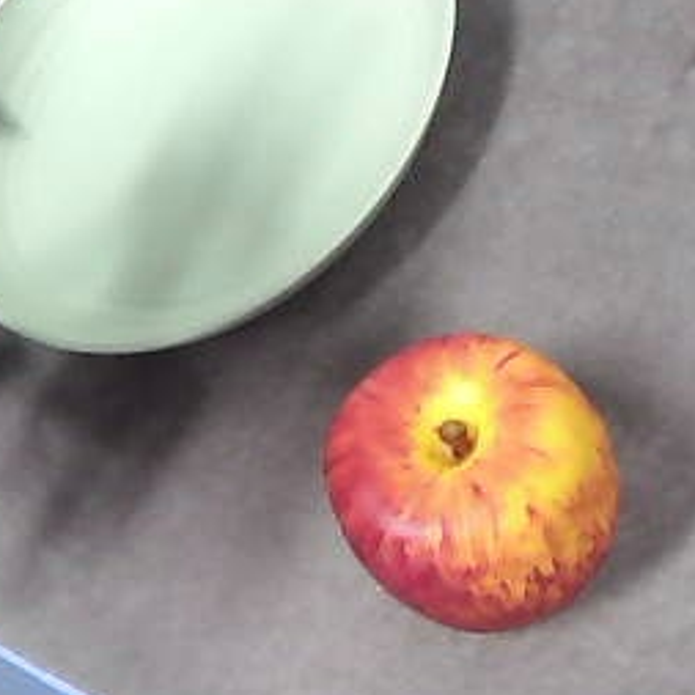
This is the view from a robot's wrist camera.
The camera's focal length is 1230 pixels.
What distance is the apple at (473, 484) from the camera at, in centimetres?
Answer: 28.9 centimetres
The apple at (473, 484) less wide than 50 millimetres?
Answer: no
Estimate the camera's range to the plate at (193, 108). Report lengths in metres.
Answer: 0.451 metres
